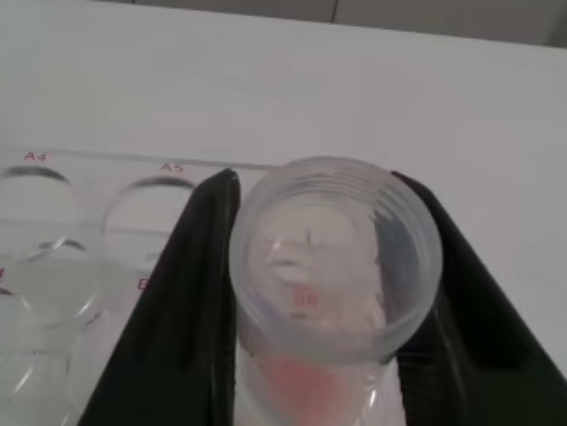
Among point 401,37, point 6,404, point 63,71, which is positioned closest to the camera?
point 6,404

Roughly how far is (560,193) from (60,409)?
8.25 inches

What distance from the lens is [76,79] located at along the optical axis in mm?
253

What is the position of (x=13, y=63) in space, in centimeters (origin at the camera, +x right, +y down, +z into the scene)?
(-12.6, -6.9, 25.5)

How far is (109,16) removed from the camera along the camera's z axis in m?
0.28

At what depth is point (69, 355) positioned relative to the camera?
174 millimetres

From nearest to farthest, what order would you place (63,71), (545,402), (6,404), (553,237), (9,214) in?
(545,402) → (6,404) → (9,214) → (553,237) → (63,71)

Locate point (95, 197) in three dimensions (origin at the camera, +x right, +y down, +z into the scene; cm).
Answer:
(-7.2, -0.6, 21.2)

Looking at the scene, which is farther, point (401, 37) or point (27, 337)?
point (401, 37)

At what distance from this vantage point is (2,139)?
0.23 meters

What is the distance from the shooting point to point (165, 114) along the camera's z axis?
246 mm

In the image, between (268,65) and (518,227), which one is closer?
(518,227)

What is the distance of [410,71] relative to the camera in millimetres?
280

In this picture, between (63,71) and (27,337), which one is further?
(63,71)

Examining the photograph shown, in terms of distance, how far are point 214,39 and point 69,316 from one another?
0.522ft

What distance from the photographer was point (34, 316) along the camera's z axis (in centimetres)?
18.0

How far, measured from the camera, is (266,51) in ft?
0.91

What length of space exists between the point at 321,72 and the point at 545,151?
0.11 m

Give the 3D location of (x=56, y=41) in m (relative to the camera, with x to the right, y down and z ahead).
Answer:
(-0.110, -0.083, 0.267)

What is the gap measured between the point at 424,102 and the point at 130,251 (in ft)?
0.50

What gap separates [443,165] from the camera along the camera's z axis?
0.806 ft

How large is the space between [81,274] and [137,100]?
0.304 ft

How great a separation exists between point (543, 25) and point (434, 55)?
0.63m
